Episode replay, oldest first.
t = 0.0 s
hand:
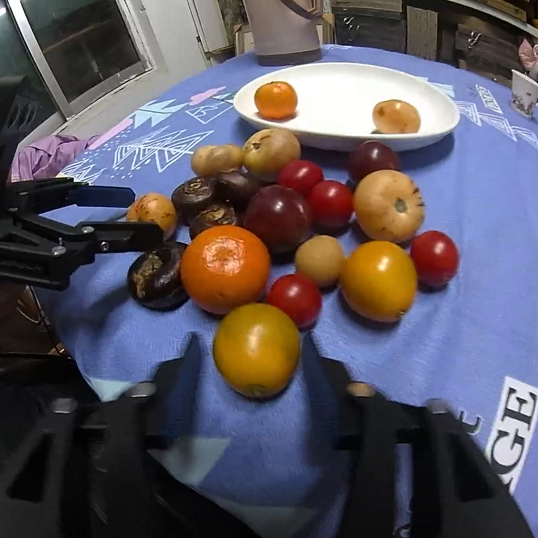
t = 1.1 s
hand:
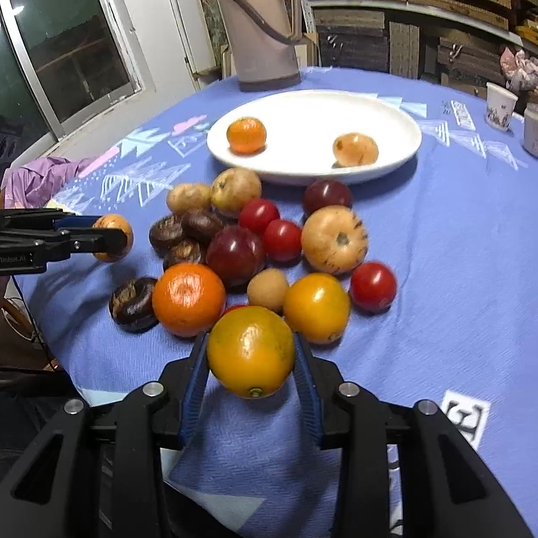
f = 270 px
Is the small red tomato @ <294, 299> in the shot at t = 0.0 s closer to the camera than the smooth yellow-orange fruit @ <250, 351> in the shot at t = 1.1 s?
No
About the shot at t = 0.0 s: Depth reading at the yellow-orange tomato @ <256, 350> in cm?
9.6 centimetres
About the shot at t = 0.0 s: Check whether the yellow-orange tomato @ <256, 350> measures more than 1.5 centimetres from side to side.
Yes
